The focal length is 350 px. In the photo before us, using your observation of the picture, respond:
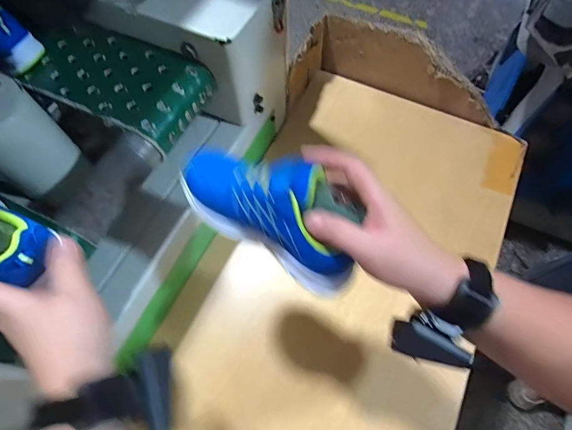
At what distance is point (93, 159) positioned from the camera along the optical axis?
0.529 metres

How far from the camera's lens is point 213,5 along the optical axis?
0.464m

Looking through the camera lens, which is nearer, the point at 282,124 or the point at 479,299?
the point at 479,299

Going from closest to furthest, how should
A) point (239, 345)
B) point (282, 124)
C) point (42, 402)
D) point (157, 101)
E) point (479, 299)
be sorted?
1. point (42, 402)
2. point (479, 299)
3. point (157, 101)
4. point (239, 345)
5. point (282, 124)

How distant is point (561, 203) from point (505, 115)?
0.393 metres

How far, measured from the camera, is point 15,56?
1.552 feet

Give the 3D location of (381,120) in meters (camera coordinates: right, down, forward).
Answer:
(0.187, -0.185, 0.682)

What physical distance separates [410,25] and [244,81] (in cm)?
193.6

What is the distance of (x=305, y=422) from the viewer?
0.522 m

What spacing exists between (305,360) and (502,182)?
0.512 metres

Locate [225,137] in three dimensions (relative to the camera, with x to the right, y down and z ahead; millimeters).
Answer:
(-102, -130, 584)

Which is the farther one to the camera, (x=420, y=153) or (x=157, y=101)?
(x=420, y=153)

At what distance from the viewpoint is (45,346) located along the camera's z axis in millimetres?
252

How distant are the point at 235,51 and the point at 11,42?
0.954 ft

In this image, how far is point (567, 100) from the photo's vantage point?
0.965 meters

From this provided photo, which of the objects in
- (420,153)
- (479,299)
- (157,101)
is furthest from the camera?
(420,153)

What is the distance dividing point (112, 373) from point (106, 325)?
0.038m

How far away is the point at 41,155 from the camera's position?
434 mm

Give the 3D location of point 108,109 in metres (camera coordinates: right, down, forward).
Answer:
(-0.231, -0.138, 0.453)

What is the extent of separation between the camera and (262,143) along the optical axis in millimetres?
667

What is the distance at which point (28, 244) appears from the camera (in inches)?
12.02

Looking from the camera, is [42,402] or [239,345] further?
[239,345]

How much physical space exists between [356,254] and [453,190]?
1.467 feet
